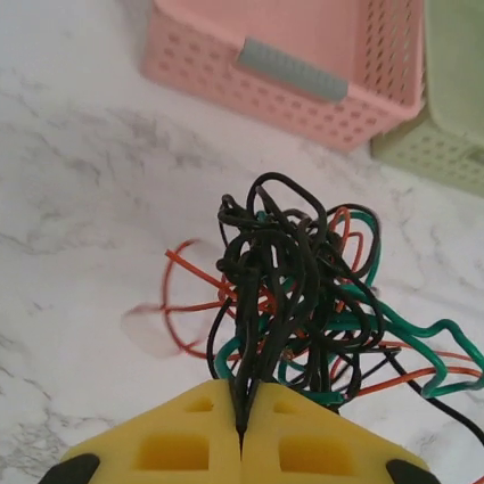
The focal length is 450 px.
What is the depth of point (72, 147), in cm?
31.2
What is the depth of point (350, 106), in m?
0.332
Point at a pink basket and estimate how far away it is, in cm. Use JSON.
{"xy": [286, 58], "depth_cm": 29.3}
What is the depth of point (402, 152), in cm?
38.9
